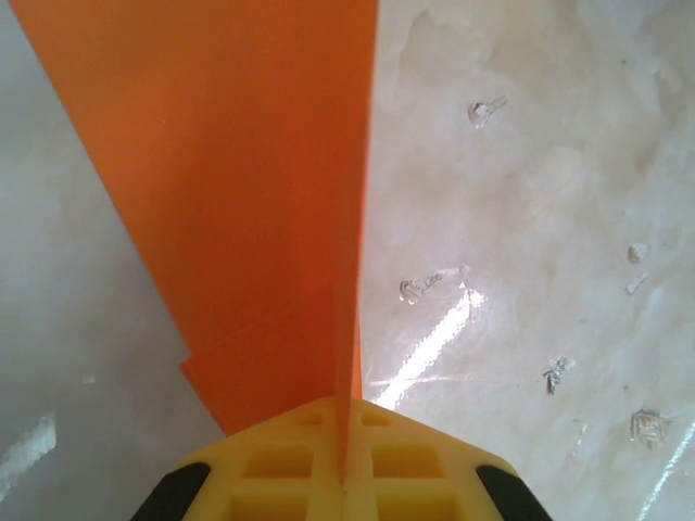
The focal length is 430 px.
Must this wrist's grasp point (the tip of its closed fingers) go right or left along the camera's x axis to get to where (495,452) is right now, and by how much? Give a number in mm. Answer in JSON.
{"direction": "right", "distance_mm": 43}

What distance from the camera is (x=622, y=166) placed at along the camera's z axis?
0.446 ft

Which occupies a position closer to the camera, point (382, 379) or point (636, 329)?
point (382, 379)

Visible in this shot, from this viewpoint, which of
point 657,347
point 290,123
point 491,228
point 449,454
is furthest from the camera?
point 657,347

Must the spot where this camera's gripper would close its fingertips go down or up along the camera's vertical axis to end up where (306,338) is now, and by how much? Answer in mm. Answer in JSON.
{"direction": "up", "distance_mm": 17}

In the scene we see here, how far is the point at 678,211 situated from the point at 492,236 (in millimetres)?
78

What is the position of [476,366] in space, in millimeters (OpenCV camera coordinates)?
(37, 28, 117)

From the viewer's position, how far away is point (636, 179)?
0.14 meters

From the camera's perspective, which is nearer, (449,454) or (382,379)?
(449,454)

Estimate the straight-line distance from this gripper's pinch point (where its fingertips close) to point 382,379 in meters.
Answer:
0.02

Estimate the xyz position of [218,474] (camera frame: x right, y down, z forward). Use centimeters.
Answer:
(-1.8, 3.0, 6.1)

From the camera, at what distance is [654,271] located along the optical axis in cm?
14.0

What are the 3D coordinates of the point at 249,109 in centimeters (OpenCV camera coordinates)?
(-2.0, -3.5, 9.6)

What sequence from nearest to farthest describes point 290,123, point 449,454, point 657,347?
point 449,454 < point 290,123 < point 657,347

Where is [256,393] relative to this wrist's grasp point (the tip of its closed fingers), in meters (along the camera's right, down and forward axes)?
(-0.020, -0.005, 0.002)

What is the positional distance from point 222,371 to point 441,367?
0.06m

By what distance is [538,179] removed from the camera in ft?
0.41

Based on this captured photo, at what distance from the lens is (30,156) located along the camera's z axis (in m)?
0.08

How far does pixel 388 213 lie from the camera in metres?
0.11

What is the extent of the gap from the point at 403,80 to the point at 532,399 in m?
0.10

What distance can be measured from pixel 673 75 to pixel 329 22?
0.405 feet

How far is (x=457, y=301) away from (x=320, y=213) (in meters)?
0.04

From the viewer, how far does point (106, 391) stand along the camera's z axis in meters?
0.09

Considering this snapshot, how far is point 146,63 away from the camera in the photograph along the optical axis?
0.291ft

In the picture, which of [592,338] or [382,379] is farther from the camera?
[592,338]

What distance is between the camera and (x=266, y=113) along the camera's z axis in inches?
3.81

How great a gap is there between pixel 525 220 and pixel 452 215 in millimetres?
25
